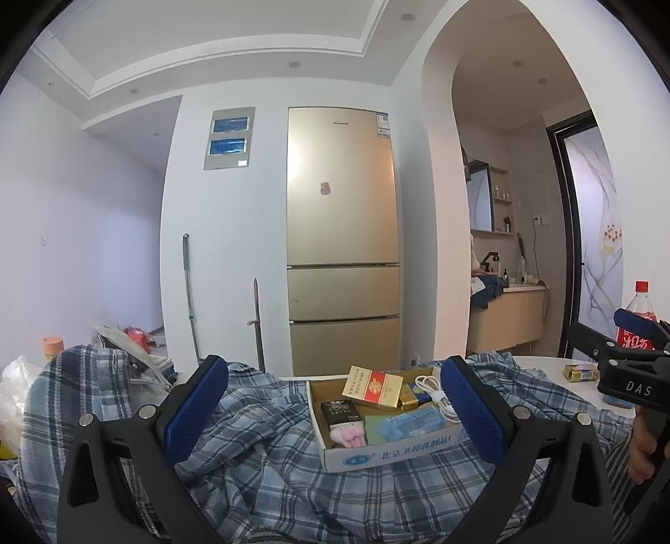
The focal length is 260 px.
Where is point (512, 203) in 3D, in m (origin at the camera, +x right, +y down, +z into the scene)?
(1.631, -0.723, 1.867)

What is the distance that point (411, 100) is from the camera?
4.532 feet

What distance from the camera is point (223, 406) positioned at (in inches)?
13.33

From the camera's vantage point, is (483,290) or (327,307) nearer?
(327,307)

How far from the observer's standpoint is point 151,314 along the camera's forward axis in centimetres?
292.8

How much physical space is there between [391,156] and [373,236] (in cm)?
43.8

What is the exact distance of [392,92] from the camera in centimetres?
165.5

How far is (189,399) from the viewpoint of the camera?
2.97 inches

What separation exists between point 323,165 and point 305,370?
0.975 meters

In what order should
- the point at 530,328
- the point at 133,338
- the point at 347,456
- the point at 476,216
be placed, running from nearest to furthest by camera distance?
the point at 347,456 < the point at 530,328 < the point at 476,216 < the point at 133,338

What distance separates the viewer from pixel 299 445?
0.945ft

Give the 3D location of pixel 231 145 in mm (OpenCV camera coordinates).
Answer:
(-729, -966, 1525)

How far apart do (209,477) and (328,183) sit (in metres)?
1.163

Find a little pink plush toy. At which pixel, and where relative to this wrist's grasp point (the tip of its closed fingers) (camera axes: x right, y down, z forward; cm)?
(351, 435), offset (2.1, 15.5, 14.7)

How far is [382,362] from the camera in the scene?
1.223 metres

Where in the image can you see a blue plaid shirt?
(268,452)

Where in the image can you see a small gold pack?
(580, 373)

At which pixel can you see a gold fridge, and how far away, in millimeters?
(341, 239), 1161 millimeters

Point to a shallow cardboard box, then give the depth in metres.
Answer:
(398, 454), 0.244 metres

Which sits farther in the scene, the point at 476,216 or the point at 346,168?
the point at 476,216

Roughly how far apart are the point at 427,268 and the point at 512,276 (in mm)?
1129

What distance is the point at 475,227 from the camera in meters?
1.833
